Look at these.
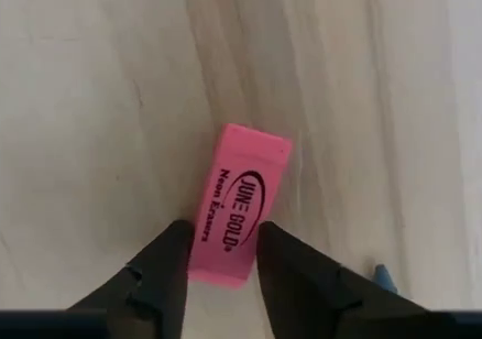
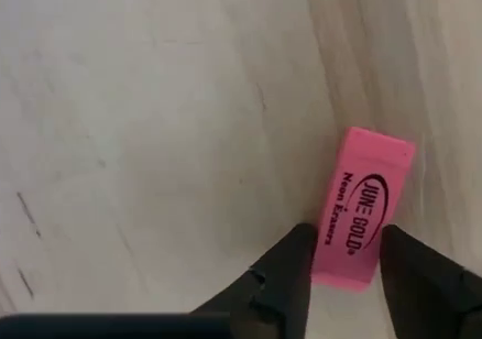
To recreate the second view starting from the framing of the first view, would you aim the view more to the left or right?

left

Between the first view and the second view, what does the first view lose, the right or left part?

left

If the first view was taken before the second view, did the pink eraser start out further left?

yes

